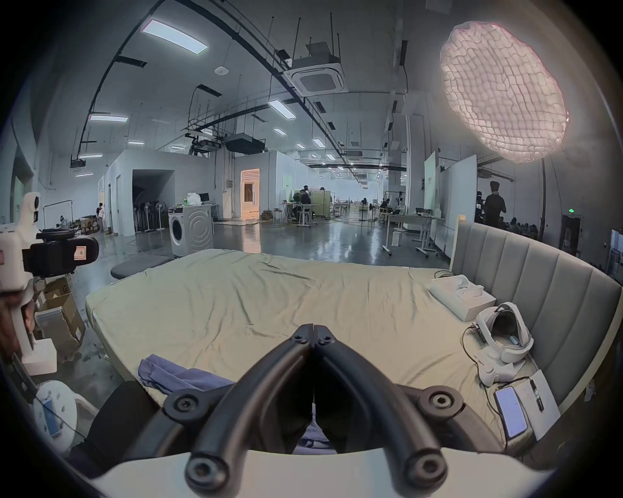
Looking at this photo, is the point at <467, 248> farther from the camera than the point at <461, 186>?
no
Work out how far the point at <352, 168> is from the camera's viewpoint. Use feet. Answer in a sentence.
Its depth is about 22.7 ft.
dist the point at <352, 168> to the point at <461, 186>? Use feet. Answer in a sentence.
I'd say 17.0 ft.
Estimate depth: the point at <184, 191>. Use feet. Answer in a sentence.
That's 19.6 ft.
